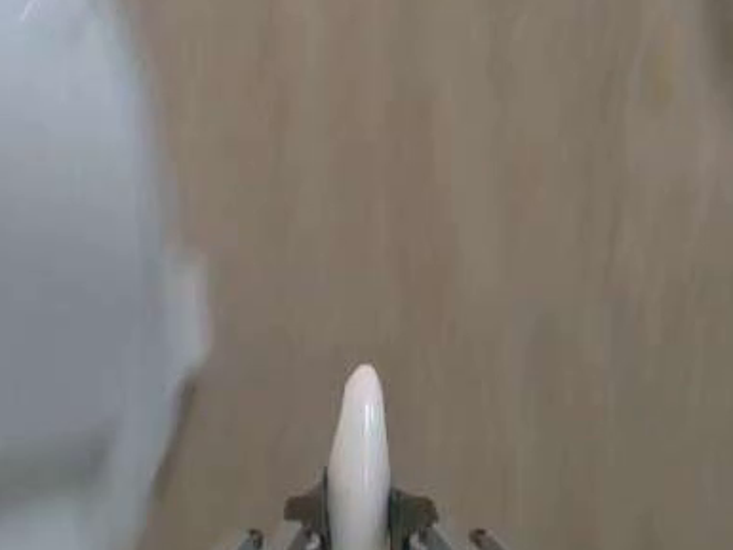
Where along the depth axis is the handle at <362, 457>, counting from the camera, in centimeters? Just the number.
20.8
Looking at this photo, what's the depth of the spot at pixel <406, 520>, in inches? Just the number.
7.6
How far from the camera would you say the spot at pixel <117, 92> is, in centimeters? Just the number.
27.9
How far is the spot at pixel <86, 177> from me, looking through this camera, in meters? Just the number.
0.255
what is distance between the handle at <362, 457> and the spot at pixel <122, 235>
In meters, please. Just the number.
0.136
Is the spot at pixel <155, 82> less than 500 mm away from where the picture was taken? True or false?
False.
